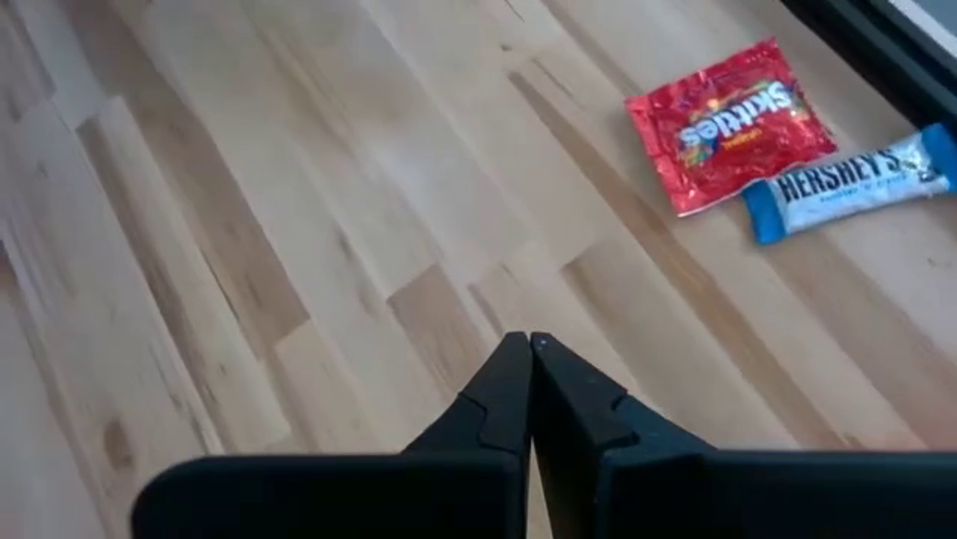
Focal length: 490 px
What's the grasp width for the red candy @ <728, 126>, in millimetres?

81

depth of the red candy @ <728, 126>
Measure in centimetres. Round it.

25

